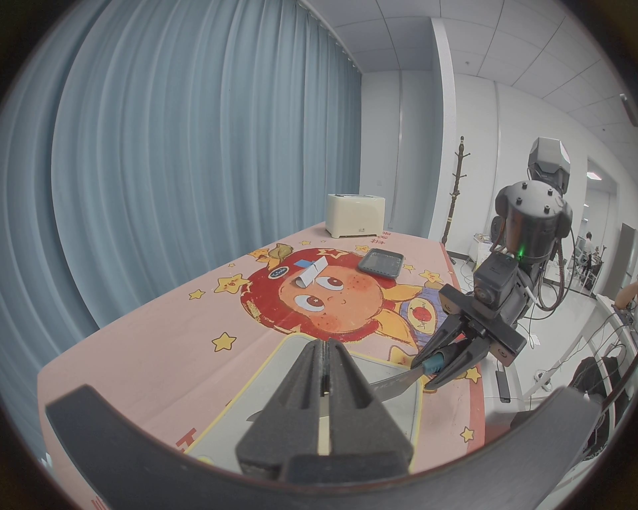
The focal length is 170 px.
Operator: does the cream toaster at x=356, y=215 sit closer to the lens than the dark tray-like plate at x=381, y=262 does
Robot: no
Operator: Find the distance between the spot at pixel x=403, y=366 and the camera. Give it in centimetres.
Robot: 19cm
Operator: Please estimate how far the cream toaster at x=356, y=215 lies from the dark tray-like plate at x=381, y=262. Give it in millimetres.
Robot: 240mm
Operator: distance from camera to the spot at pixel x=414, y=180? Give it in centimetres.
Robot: 241cm
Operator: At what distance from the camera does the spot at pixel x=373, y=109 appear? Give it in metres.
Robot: 2.25m
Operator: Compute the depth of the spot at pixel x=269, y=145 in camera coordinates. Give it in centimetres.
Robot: 104cm
